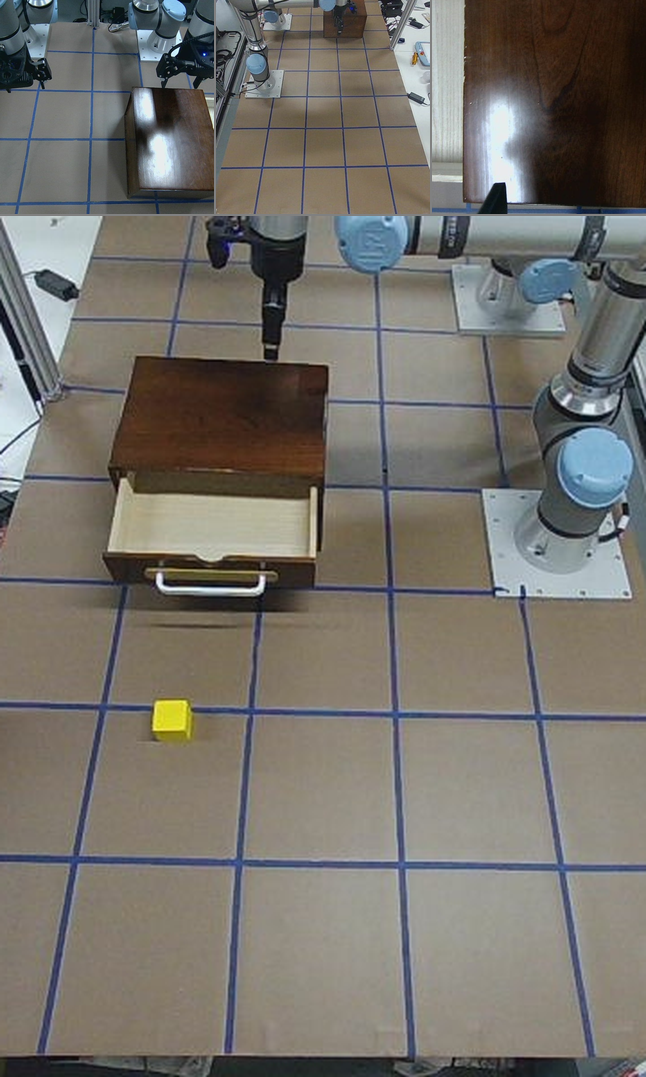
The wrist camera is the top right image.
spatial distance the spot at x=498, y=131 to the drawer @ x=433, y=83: 28.6 cm
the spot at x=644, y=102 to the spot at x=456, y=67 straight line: 36.6 cm
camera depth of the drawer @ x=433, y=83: 47.7 cm
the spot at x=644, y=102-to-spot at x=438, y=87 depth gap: 23.7 cm
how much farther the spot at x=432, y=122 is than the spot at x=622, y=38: 25.2 cm
